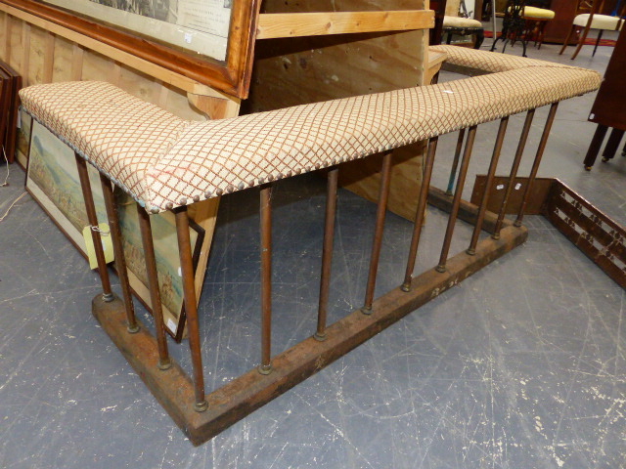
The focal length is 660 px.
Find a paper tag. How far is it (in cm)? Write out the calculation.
Position in the image: (104, 244)
Edge pixels: (97, 266), (98, 225)
Apparent size = sqrt((98 - 97)^2 + (266 - 225)^2) = 41 px
Actual size: about 9.9 cm
Depth = focal length * actual size / apparent size = 660 * 9.9 / 41 = 159.4 cm
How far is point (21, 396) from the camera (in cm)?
131.0
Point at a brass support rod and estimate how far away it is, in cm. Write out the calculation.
Position in the image: (190, 306)
Edge pixels: (182, 206), (201, 411)
Apparent size = sqrt((201 - 182)^2 + (411 - 206)^2) = 206 px
Actual size: about 35.2 cm
Depth = focal length * actual size / apparent size = 660 * 35.2 / 206 = 112.8 cm
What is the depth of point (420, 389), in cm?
138.8
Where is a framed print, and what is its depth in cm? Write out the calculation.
Position in the image: (73, 218)
Edge pixels: (30, 148), (199, 298)
Apparent size = sqrt((199 - 30)^2 + (298 - 148)^2) = 226 px
Actual size: about 60.2 cm
Depth = focal length * actual size / apparent size = 660 * 60.2 / 226 = 175.8 cm
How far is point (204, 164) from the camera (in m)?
0.966
